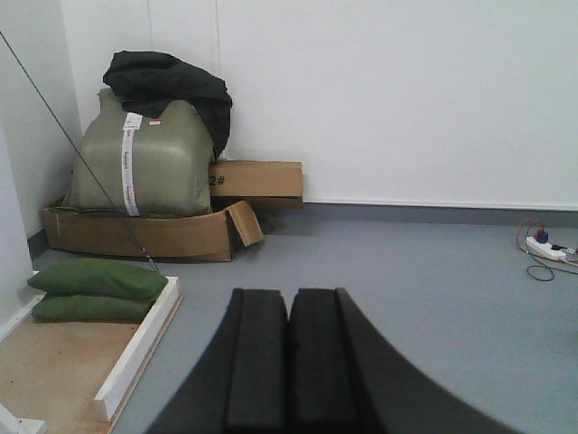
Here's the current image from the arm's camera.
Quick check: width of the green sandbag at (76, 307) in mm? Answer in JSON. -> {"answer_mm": 85}
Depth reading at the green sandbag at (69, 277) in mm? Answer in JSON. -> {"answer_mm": 1571}
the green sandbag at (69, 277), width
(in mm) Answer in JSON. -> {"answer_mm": 127}
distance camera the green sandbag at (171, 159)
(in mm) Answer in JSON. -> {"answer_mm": 1906}
